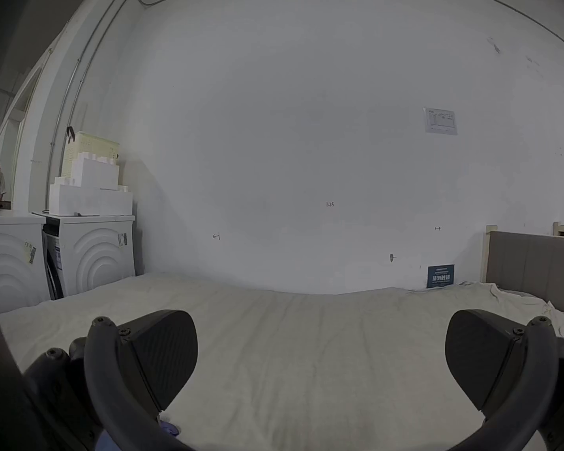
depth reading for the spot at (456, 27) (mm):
844
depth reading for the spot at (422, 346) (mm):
518
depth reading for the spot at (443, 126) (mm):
970
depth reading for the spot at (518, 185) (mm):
856
